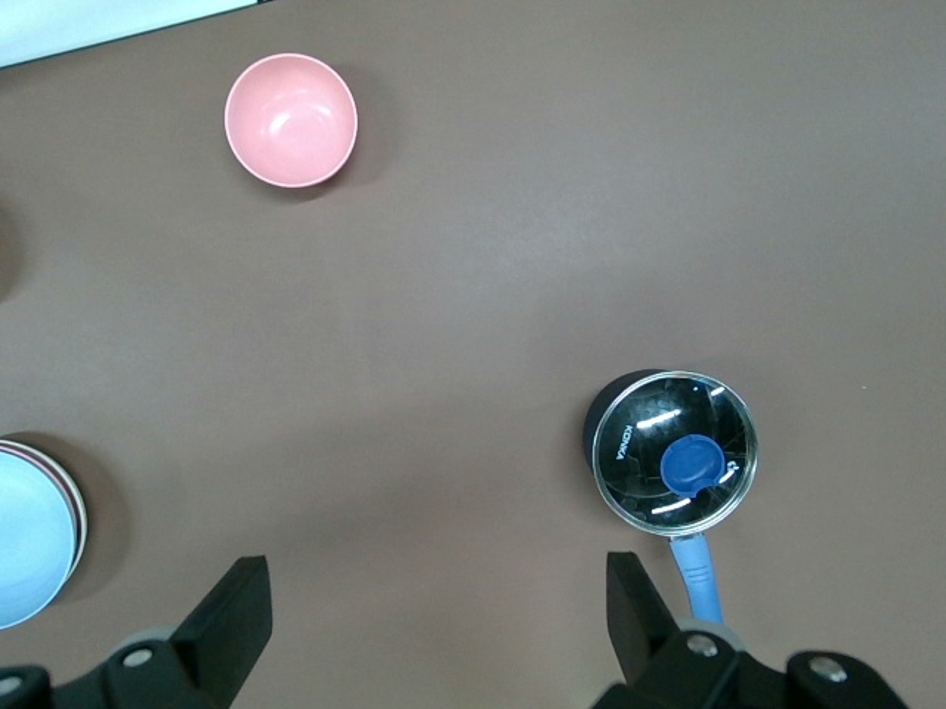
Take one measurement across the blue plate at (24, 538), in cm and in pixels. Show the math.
Physical span ≈ 15.8 cm
Edges: (38, 466), (38, 612)
Span in the image = 612 − 466 = 146 px
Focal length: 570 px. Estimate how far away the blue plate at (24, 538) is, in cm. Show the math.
Depth = focal length × physical span / span in the image = 570 × 15.8 / 146 = 61.7 cm
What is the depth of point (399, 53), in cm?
63.3
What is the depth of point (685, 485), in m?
0.56
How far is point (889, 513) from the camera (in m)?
0.68
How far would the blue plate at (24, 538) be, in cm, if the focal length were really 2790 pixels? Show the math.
Depth = focal length × physical span / span in the image = 2790 × 15.8 / 146 = 301.9 cm
